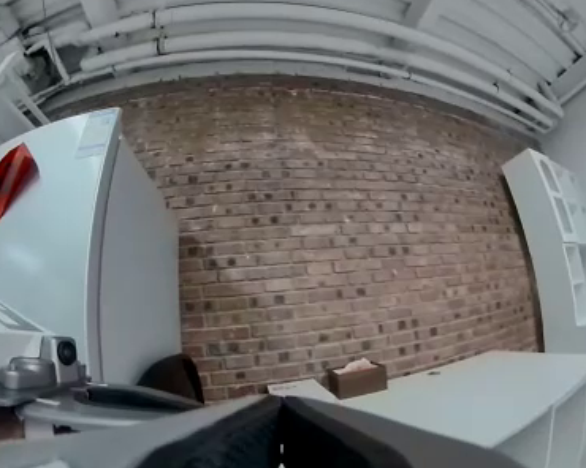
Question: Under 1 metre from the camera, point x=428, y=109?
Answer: nope

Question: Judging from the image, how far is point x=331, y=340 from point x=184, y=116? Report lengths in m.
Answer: 1.39 metres

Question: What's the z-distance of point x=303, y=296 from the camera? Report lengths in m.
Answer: 0.98 metres

